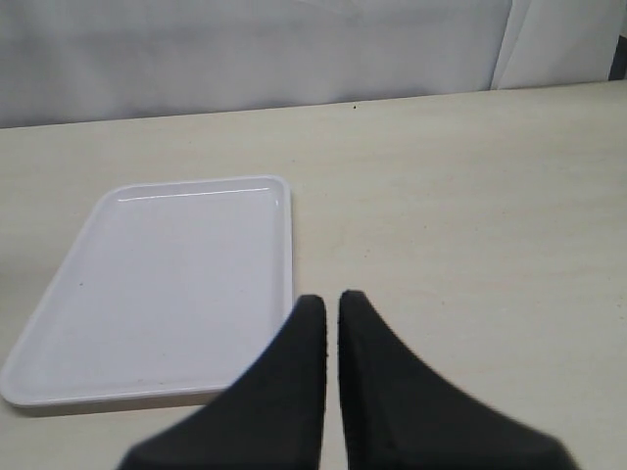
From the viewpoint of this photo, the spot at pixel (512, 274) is 40 centimeters away.
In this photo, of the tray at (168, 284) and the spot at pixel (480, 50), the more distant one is the spot at pixel (480, 50).
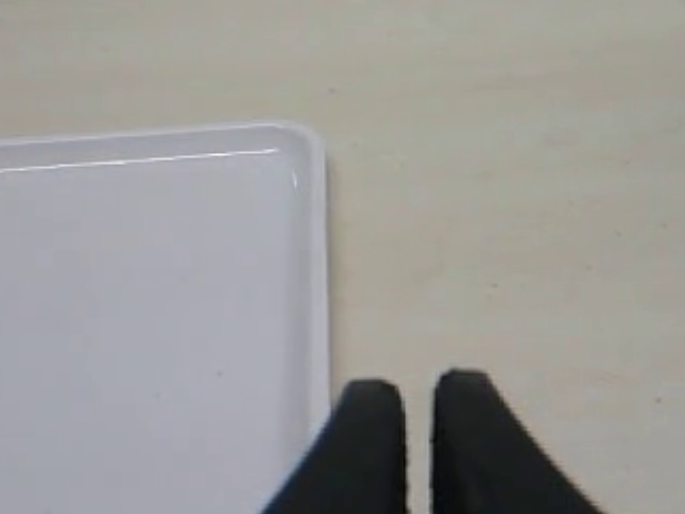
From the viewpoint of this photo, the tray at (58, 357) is 42 centimeters away.
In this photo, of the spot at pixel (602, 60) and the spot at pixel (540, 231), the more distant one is the spot at pixel (602, 60).
